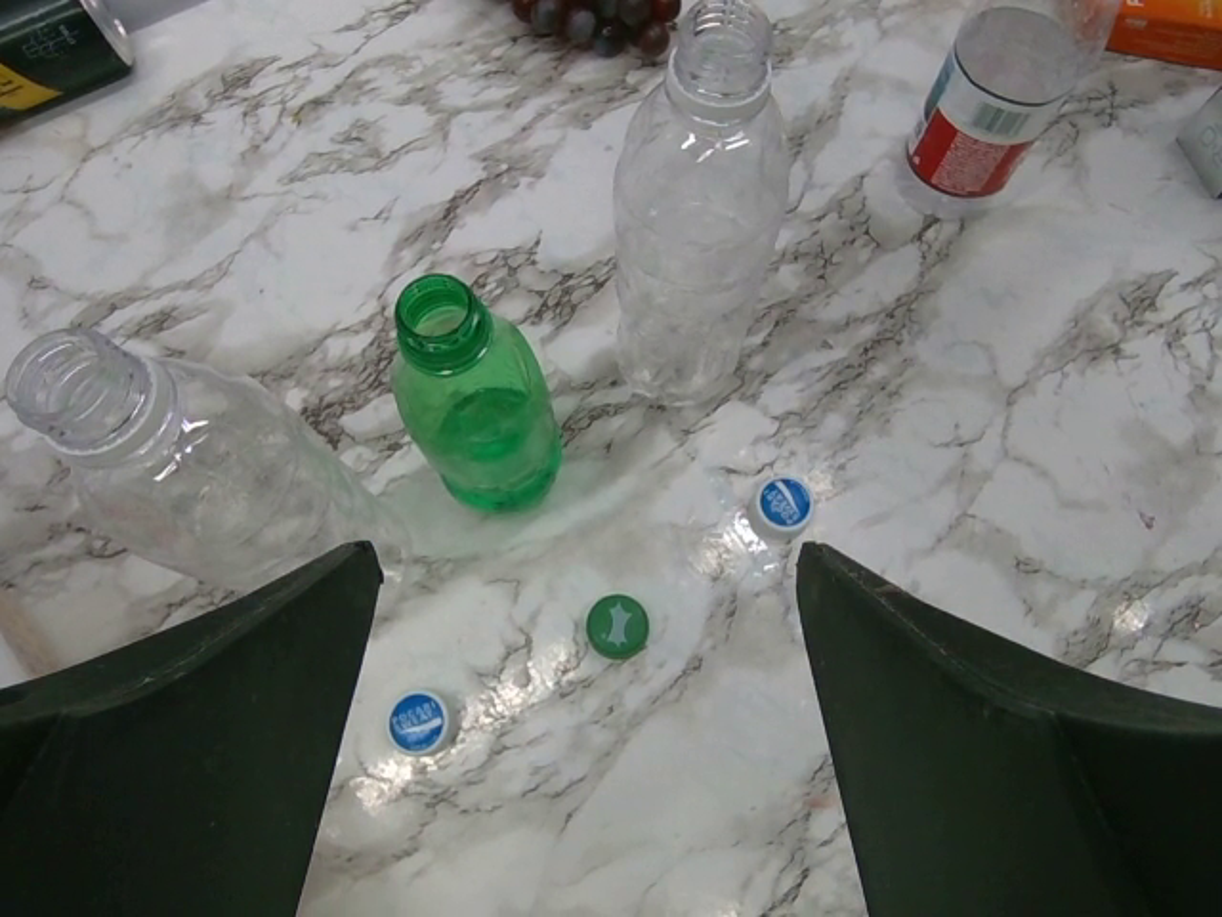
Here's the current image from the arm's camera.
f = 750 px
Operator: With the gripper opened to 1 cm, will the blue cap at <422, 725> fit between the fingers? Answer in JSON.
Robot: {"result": false}
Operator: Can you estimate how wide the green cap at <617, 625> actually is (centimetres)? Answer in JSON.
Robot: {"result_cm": 2.9}
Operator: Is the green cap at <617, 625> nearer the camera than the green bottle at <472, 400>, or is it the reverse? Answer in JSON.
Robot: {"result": "green bottle"}
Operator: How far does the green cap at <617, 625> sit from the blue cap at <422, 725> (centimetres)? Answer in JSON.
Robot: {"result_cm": 9.7}
